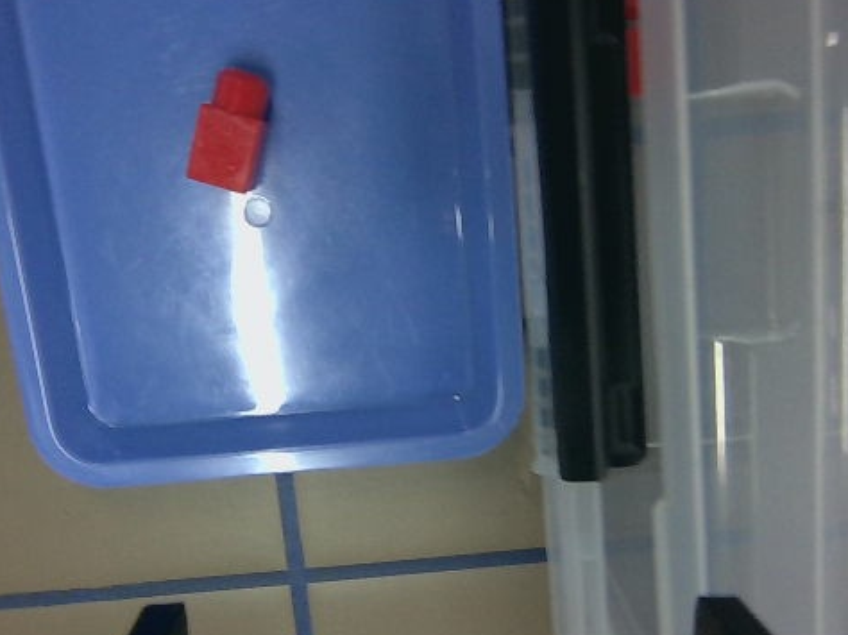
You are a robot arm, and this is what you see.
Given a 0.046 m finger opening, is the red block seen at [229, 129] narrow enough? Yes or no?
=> Yes
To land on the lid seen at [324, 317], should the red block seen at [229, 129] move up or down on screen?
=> down
